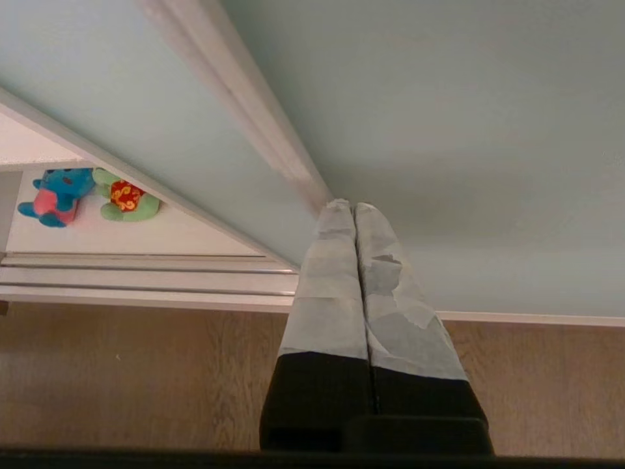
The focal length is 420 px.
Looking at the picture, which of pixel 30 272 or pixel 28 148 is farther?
pixel 30 272

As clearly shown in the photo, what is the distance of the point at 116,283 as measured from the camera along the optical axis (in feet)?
2.94

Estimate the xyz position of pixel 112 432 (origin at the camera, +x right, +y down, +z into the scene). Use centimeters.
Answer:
(-43.4, 43.0, 89.2)

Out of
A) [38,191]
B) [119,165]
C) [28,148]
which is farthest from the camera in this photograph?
[38,191]

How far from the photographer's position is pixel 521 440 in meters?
0.75

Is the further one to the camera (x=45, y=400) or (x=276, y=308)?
(x=45, y=400)

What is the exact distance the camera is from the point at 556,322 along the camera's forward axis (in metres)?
0.78

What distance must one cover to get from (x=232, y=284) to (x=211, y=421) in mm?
290

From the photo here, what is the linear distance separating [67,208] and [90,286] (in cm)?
17.4

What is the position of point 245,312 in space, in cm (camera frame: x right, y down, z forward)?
(-14.5, 17.0, 90.6)

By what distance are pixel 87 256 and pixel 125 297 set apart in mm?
136

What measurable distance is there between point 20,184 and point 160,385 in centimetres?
59.7

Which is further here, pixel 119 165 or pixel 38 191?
pixel 38 191

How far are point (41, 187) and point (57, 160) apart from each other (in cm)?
60.5

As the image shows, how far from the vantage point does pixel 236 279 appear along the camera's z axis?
84.8 centimetres

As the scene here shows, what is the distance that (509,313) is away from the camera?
29.40 inches

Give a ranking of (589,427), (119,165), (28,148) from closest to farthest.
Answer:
(119,165) < (28,148) < (589,427)

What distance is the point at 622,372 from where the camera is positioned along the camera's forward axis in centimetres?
75.3

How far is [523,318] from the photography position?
30.80 inches

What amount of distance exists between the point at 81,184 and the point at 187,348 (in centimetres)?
42.1

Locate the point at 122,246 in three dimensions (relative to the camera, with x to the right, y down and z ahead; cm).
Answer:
(-41.4, 2.7, 90.5)

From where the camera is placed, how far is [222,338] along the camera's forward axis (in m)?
0.90

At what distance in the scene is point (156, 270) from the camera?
886mm
